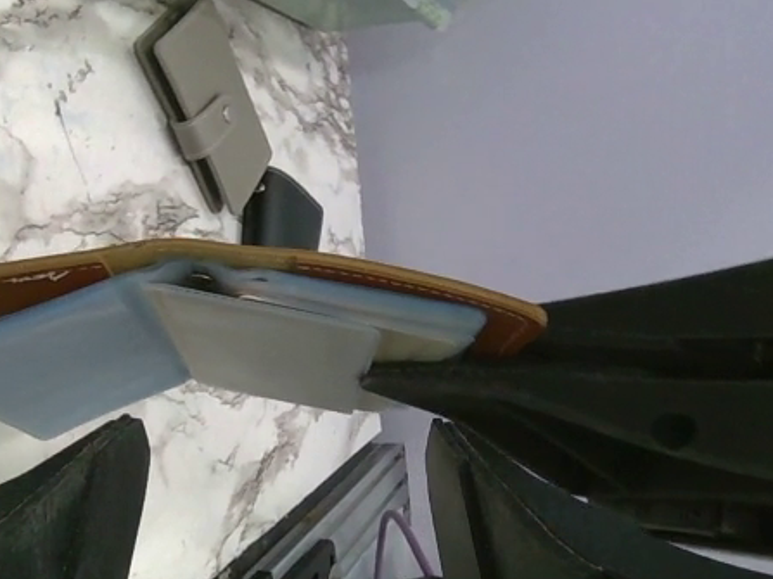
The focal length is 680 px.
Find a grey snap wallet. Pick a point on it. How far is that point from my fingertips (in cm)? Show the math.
Where the fingertips would meet: pixel (284, 436), depth: about 14.9 cm
Grey snap wallet: pixel (184, 52), depth: about 34.8 cm
Forward = object depth - fingertip depth = 34.8 - 14.9 = 19.9 cm
Right of the fingertips: about -6.1 cm
Down from the fingertips: about -17.3 cm
Total distance = sqrt(forward^2 + right^2 + down^2) = sqrt(19.9^2 + (-6.1)^2 + (-17.3)^2) = 27.1 cm
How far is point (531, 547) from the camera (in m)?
0.083
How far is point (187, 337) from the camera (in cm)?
18.8
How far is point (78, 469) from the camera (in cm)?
11.1
